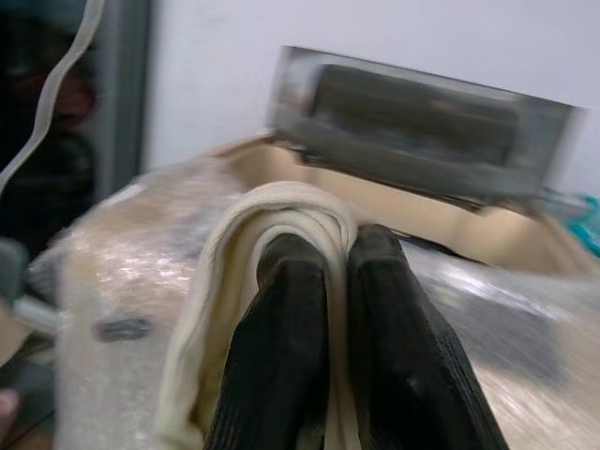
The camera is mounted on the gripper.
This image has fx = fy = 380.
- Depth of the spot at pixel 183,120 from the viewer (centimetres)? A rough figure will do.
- 82 cm
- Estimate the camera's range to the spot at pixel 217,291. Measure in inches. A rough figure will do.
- 4 in
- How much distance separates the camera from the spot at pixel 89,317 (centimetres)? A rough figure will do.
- 31 cm
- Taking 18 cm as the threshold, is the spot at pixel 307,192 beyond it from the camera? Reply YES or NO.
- NO
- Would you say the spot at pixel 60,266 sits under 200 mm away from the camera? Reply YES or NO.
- NO
